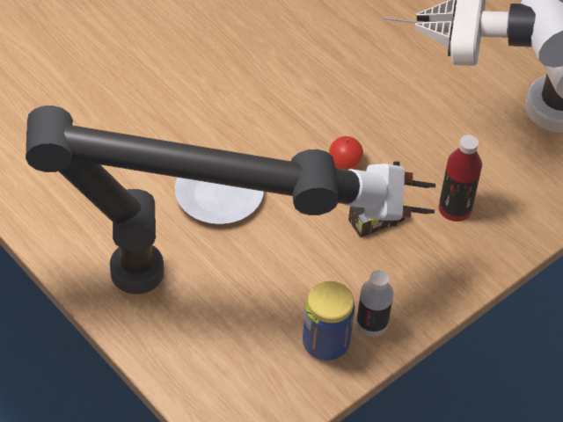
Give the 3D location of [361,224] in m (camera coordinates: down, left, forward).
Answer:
(0.023, -0.134, 2.568)

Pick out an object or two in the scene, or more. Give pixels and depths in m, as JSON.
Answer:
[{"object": "jar", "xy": [328, 320], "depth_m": 2.352}]

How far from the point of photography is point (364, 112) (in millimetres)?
2768

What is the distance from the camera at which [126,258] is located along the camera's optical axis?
8.071 feet

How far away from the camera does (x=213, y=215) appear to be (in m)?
2.599

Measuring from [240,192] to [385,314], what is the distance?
1.217 feet

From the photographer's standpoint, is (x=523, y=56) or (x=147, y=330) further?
(x=523, y=56)

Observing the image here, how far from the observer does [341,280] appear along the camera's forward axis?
254.1 centimetres

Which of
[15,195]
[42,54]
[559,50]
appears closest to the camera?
[559,50]

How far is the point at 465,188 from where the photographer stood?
2.552 metres

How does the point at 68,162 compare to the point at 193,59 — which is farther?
the point at 193,59

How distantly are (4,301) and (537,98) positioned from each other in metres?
1.275

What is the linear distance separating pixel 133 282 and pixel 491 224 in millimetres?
623

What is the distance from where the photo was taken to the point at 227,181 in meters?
2.240

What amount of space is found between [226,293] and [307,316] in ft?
0.625

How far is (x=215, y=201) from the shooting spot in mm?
2625

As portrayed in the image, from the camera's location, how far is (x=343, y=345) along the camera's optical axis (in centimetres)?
242.0

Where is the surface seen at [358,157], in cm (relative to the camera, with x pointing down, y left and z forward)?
(-9.2, -13.3, 265.1)
